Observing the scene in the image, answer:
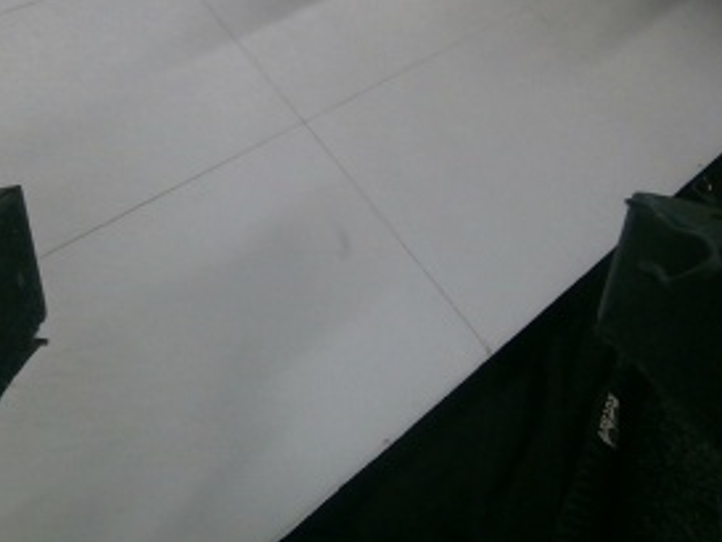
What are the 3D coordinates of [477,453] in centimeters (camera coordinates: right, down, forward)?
(4.9, 7.8, 25.7)

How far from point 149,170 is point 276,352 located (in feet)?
0.245

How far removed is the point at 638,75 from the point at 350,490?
23.9 centimetres

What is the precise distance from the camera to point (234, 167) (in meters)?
0.197

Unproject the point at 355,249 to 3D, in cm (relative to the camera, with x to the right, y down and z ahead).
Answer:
(-0.3, -0.7, 20.1)

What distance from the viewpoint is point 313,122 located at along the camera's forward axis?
0.216m

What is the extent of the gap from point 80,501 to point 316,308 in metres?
0.088

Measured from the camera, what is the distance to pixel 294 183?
0.665 ft

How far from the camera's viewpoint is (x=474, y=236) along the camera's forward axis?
0.221 m

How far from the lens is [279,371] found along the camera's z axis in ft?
0.574

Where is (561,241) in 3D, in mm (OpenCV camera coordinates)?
(77, -11, 235)

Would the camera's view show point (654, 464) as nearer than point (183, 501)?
No

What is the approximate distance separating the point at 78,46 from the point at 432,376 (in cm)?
17.0

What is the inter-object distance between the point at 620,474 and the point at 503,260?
0.111 m

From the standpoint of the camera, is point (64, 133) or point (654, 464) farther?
point (654, 464)

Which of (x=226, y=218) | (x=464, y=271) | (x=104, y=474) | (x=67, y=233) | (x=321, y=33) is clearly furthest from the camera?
(x=321, y=33)

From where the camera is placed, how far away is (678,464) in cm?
24.0

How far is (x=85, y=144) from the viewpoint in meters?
0.181

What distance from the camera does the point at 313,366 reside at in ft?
0.590

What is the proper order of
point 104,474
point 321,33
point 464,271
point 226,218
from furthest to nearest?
point 321,33 > point 464,271 > point 226,218 > point 104,474

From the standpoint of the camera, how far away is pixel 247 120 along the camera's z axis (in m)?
0.207

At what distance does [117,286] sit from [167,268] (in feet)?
0.054
